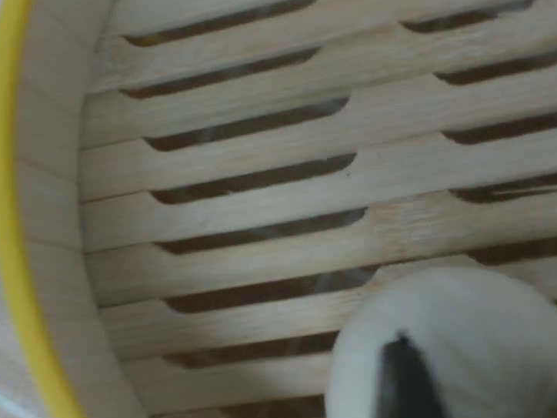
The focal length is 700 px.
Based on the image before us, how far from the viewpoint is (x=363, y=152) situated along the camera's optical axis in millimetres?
173

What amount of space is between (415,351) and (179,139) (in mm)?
92

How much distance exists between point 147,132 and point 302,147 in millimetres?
41

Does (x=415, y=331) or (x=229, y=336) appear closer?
(x=415, y=331)

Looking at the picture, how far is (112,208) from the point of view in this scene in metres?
0.179

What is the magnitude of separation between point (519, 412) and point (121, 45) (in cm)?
13.0

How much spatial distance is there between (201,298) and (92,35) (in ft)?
0.249

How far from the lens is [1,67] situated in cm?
15.2

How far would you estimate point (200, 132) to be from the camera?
0.182m

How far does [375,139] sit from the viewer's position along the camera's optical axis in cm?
17.3

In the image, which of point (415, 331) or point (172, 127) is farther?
point (172, 127)

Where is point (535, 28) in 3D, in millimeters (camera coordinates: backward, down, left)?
(-172, -42, -60)

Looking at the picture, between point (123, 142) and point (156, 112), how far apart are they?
1.2cm

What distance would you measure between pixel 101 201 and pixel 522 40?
11.0 cm

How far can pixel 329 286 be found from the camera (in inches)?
6.74

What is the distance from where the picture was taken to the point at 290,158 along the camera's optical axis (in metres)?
0.176

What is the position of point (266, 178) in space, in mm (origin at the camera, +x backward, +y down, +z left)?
(-177, -8, 3)

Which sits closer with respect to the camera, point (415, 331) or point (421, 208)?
point (415, 331)

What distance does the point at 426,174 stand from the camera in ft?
0.559

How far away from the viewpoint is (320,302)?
6.69 inches

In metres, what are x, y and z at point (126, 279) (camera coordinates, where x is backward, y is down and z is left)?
(-0.176, 0.018, 0.039)
